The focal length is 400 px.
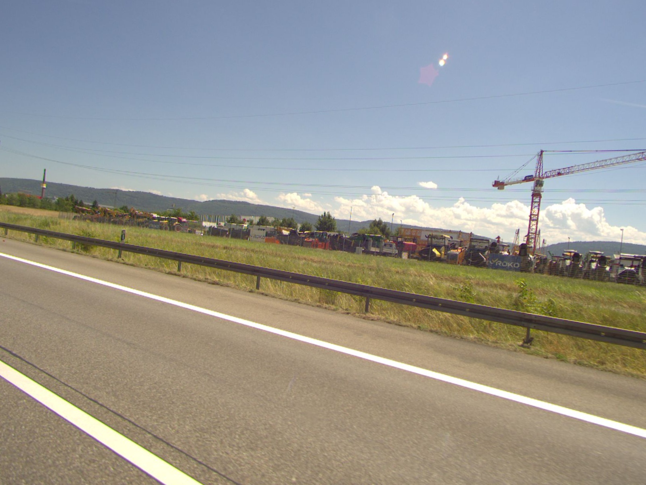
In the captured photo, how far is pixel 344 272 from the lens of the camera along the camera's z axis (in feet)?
51.4

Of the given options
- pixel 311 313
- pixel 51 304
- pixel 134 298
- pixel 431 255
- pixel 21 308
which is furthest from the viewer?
pixel 431 255

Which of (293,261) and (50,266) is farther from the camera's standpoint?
(293,261)

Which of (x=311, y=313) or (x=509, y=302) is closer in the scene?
(x=311, y=313)

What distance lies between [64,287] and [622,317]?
14.1m

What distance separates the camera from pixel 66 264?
13.8 m

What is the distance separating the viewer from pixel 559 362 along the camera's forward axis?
23.9 ft

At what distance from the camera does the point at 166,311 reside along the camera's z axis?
25.3 ft

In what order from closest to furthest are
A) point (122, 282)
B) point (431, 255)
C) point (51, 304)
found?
1. point (51, 304)
2. point (122, 282)
3. point (431, 255)

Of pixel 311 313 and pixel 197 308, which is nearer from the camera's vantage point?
pixel 197 308

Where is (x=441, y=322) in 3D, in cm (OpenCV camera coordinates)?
(349, 225, 1143)

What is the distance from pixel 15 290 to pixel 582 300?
46.5 ft

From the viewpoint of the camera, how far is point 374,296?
10427 millimetres

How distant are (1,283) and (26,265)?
388 cm

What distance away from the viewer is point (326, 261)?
2075cm

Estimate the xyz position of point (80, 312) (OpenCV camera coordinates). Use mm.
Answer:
(-4016, 1115, 6820)

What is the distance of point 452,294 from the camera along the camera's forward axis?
13.1 metres

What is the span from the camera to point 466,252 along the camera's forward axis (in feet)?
152

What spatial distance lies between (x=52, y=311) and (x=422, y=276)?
1128 cm

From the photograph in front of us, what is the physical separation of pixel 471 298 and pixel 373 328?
4.12 metres

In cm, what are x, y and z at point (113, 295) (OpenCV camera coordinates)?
(-453, 111, 889)

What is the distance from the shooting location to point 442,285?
13.8 metres

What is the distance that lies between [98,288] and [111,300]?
1.64 metres
